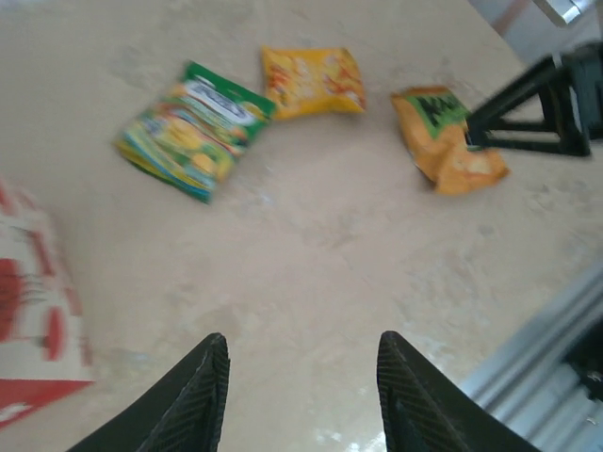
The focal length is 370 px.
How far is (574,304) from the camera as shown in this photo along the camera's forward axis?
0.494 m

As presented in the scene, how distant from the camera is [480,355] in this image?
0.437 metres

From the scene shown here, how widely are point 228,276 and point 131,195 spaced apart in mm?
146

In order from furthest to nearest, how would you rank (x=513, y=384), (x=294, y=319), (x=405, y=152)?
(x=405, y=152), (x=513, y=384), (x=294, y=319)

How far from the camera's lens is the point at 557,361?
457 mm

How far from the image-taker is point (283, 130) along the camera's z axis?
49.7 centimetres

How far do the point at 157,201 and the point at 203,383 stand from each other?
0.375m

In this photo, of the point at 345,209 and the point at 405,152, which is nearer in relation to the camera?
the point at 345,209

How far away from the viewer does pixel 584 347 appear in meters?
0.465

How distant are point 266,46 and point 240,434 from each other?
1.665 feet

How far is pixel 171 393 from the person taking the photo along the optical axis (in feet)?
0.227

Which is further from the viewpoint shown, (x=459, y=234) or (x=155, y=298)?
(x=459, y=234)

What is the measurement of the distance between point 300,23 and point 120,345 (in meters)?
0.524

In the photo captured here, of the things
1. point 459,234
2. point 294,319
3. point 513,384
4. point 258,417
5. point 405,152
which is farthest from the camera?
point 405,152

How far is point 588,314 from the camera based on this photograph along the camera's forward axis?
49.3 cm

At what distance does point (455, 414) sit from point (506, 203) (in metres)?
0.552

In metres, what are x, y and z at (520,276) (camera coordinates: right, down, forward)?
(0.301, 0.071, 0.491)

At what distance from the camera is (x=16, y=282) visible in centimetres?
22.8

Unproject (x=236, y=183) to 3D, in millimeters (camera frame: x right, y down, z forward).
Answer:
(-76, -50, 453)

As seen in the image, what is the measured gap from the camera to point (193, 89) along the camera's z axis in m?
0.463

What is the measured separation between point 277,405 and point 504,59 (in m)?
0.686

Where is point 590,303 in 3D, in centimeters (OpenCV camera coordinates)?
(40.4, 11.1, 50.1)

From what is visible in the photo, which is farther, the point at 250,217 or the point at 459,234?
the point at 459,234
